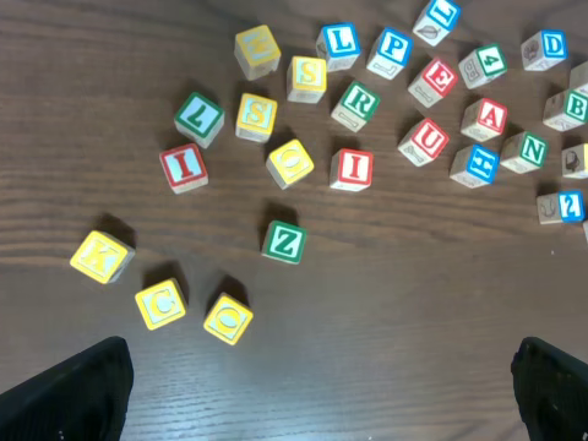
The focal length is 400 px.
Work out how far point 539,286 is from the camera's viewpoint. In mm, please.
407 mm
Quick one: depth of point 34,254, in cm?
32.6 cm
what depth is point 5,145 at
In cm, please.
32.9 cm
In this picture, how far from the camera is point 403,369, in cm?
37.2 cm
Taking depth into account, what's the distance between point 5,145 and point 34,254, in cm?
9.0 cm
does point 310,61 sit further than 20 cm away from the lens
Yes
